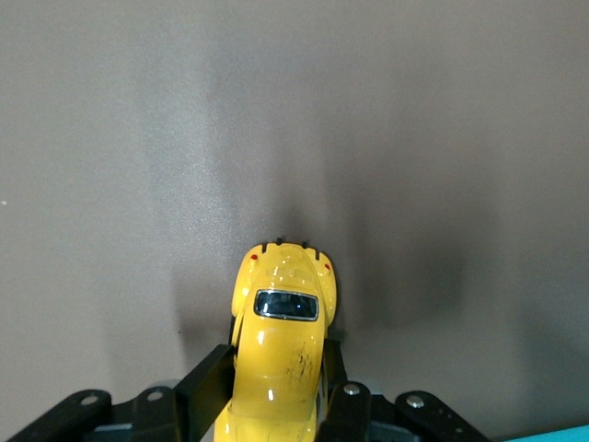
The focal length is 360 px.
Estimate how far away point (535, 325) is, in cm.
17.8
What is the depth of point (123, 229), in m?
0.165
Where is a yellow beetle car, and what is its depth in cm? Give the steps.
Pixel: (282, 304)
Edges: (231, 339), (322, 351)
Apparent size = sqrt((322 - 231)^2 + (351 - 339)^2) = 92 px
True size: about 3.9 cm
Distance from the camera = focal length * true size / apparent size = 360 * 3.9 / 92 = 15.3 cm
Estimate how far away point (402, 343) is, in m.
0.176
